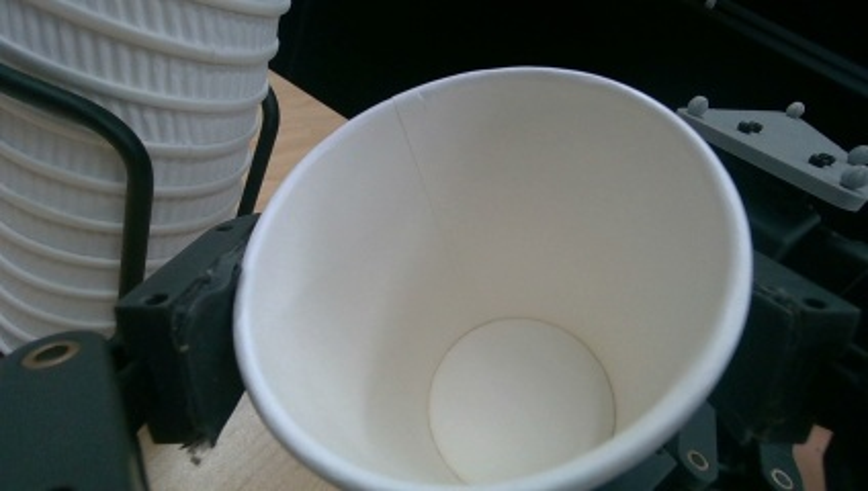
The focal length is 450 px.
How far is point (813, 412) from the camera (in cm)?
6.4
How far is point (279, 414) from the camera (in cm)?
6.1
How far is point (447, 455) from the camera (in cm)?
11.3
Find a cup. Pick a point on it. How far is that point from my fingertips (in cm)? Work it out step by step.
Where the fingertips would meet: pixel (473, 253), depth ~ 11.2 cm
Cup: pixel (502, 285), depth ~ 12.1 cm
Ahead = object depth - fingertip depth = 12.1 - 11.2 = 0.9 cm
Right of the fingertips ~ 0.9 cm
Down from the fingertips ~ 0.9 cm
Straight-line distance = sqrt(ahead**2 + right**2 + down**2) = sqrt(0.9**2 + 0.9**2 + 0.9**2) = 1.6 cm
